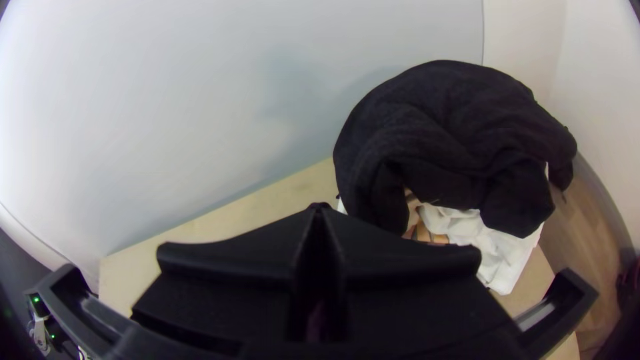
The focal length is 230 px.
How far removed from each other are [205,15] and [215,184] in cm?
35.8

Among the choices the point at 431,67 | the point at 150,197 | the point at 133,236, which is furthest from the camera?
the point at 133,236

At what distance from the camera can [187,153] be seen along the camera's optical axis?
41.1 centimetres

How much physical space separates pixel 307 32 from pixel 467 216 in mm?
347

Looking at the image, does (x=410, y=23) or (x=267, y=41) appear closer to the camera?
(x=267, y=41)

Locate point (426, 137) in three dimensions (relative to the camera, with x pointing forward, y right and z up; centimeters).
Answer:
(14.7, 7.3, 1.1)

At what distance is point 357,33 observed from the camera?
1.207 feet

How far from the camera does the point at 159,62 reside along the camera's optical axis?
282 millimetres

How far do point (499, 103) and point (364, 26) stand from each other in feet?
0.939

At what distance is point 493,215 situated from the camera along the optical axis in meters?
0.144

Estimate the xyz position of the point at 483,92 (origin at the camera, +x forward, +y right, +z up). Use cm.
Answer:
(17.3, 15.6, 5.8)

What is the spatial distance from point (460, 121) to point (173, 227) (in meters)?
0.681

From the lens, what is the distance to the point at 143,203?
444 millimetres

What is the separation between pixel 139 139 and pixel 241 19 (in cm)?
30.3

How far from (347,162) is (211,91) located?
0.892 ft

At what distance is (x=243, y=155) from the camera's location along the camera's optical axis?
46.0cm

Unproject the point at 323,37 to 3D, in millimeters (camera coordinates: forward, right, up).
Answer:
(356, 4, 198)

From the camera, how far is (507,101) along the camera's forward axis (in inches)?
6.26

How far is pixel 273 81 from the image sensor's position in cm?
38.3

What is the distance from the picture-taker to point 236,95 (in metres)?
0.375

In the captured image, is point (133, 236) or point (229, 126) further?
point (133, 236)

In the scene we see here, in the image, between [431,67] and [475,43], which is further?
[475,43]

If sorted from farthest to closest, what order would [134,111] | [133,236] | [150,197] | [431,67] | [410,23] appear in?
[133,236]
[150,197]
[410,23]
[134,111]
[431,67]
